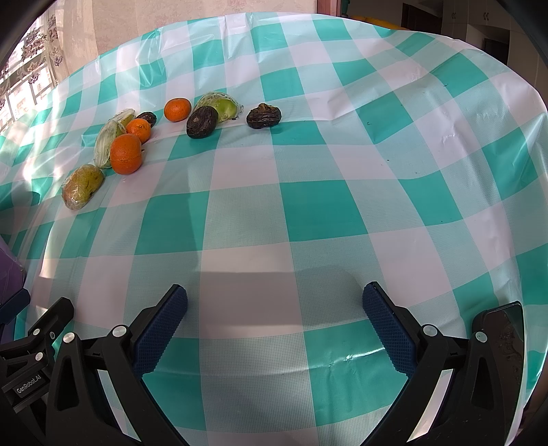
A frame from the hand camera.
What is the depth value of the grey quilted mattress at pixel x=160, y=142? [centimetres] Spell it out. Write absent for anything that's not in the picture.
absent
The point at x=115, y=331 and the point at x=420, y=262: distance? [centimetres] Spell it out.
eighteen centimetres
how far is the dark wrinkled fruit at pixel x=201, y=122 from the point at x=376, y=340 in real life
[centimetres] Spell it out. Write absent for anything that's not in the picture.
twenty-six centimetres
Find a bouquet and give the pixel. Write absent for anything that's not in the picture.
absent
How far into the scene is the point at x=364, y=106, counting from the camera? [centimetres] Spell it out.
twenty-one centimetres
